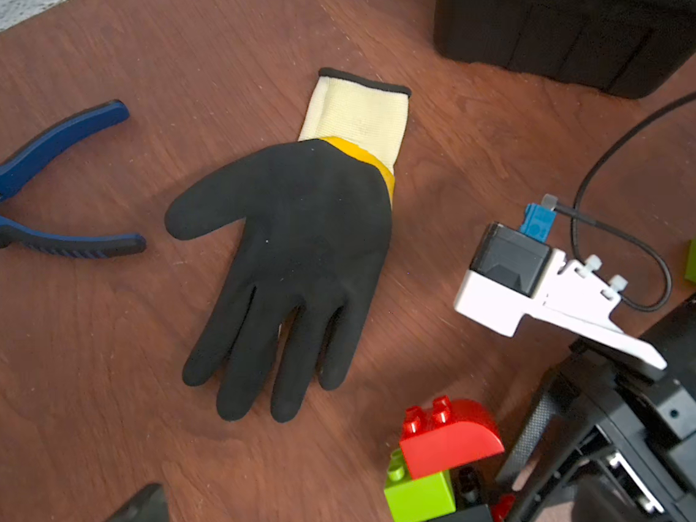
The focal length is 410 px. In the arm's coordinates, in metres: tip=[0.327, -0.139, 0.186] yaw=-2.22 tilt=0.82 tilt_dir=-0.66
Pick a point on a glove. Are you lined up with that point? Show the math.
Glove: at (307, 192)
Where the gripper would land if lowered straight down: (372, 448)
Gap right in the image ~ -0.045 m
Gap up in the image ~ 0.158 m
Image right, in the arm's axes = (cos(yaw), sin(yaw)) = (cos(-2.22), sin(-2.22)) = (-0.605, -0.797)
Image up, in the arm's axes = (-sin(yaw), cos(yaw)) = (0.797, -0.605)
Move = gap right * image right + gap up * image up = -0.045 * (-0.605, -0.797) + 0.158 * (0.797, -0.605) = (0.153, -0.060) m
Target = tip + move = (0.327, -0.139) + (0.153, -0.060) = (0.480, -0.199) m
Distance to move = sqrt(0.153**2 + (-0.060)**2) = 0.164 m
Lined up (within 0.02 m)? 0.164 >= 0.02, so no
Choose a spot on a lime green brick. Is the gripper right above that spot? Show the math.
Lime green brick: at (418, 498)
Where the gripper would land if lowered straight down: (372, 448)
Gap right in the image ~ 0.023 m
Gap up in the image ~ -0.018 m
Image right, in the arm's axes = (cos(yaw), sin(yaw)) = (cos(-2.22), sin(-2.22)) = (-0.605, -0.797)
Image up, in the arm's axes = (-sin(yaw), cos(yaw)) = (0.797, -0.605)
Move = gap right * image right + gap up * image up = 0.023 * (-0.605, -0.797) + (-0.018) * (0.797, -0.605) = (-0.028, -0.007) m
Target = tip + move = (0.327, -0.139) + (-0.028, -0.007) = (0.299, -0.146) m
Distance to move = sqrt((-0.028)**2 + (-0.007)**2) = 0.029 m
Lined up (within 0.02 m)? 0.029 >= 0.02, so no
